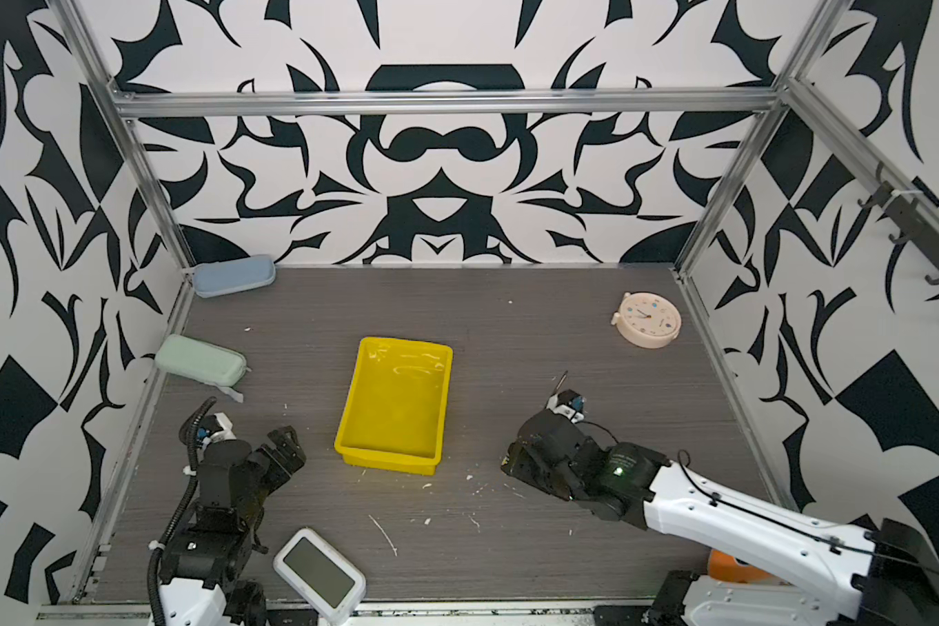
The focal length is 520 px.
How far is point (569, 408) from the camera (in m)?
0.746
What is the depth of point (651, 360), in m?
1.074
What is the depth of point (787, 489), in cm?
93.8
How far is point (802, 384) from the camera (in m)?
0.901
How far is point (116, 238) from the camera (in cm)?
100.0
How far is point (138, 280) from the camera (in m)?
1.077
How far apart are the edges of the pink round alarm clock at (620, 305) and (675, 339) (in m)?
0.128
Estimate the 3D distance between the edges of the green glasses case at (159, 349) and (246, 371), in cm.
18.8
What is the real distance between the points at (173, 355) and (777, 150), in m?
1.237
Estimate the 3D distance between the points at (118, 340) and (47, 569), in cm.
40.1
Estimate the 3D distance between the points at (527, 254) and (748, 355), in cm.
50.8
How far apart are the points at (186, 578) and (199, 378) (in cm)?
52.3
